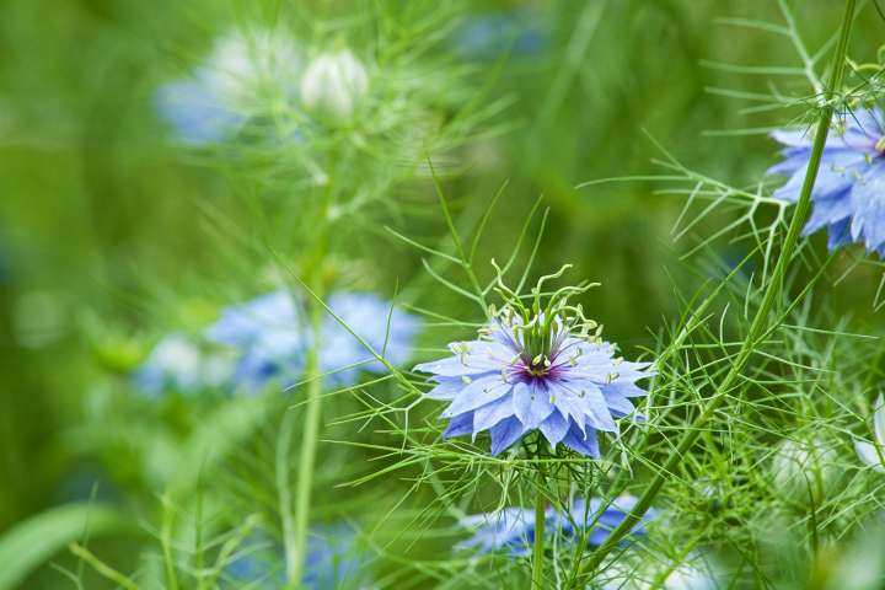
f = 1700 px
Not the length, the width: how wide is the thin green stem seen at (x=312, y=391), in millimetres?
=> 3 millimetres
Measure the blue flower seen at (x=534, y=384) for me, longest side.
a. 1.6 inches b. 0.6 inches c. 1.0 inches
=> a
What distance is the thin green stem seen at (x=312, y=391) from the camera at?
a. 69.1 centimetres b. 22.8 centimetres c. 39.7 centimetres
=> c
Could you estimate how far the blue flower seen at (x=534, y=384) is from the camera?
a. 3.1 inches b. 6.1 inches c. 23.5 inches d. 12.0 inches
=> d
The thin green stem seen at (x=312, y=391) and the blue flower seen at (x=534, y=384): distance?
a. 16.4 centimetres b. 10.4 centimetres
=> b
